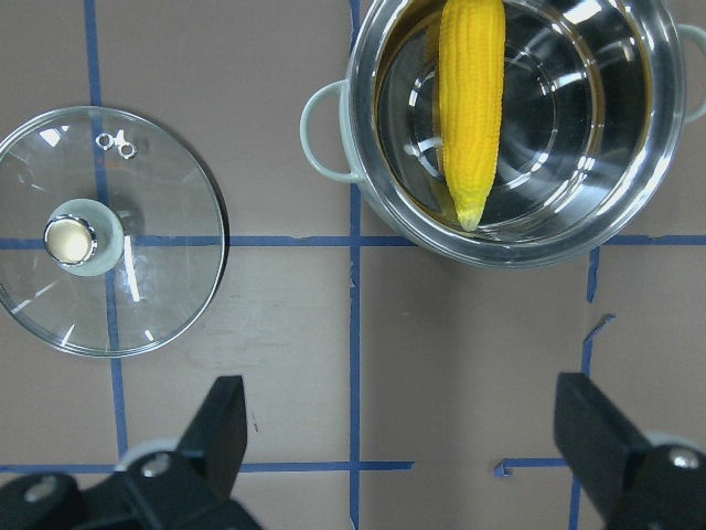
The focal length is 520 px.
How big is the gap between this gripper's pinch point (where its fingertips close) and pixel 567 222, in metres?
0.29

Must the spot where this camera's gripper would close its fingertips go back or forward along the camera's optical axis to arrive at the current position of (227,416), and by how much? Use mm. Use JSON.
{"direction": "back", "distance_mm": 34}

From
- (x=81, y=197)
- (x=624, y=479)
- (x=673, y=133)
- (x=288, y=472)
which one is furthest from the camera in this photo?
(x=288, y=472)

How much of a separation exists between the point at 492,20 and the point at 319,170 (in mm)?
172

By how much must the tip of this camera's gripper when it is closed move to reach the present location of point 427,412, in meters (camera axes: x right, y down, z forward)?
(0.056, 0.116, 0.376)

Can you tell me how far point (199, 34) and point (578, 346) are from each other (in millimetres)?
477

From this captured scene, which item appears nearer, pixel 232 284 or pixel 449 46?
pixel 449 46

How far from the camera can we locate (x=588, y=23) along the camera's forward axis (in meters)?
0.40

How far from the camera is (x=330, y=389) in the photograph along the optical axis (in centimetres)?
52.9

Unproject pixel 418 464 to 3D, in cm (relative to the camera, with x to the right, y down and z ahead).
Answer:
(6.0, 21.2, 54.4)

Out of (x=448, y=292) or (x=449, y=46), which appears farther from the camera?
(x=448, y=292)

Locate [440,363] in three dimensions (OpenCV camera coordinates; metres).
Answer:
(0.080, 0.103, 0.528)

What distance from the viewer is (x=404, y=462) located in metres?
0.54

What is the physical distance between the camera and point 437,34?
424 millimetres

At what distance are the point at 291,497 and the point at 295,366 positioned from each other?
145 millimetres

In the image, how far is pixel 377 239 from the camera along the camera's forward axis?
506 millimetres

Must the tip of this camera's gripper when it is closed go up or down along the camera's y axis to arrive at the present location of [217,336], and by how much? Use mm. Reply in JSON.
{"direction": "down", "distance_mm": 34}

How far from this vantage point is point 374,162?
14.27 inches

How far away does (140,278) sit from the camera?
505 millimetres

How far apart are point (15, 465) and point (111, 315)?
0.632ft

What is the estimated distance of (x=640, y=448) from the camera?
108 mm

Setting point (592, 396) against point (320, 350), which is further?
point (320, 350)

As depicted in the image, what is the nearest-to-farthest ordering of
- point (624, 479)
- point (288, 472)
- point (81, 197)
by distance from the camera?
point (624, 479), point (81, 197), point (288, 472)

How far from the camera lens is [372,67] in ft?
1.15

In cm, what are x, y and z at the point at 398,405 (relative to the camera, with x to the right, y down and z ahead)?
(3.8, 14.7, 53.3)

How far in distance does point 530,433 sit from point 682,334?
0.615ft

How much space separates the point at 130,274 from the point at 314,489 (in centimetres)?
29.1
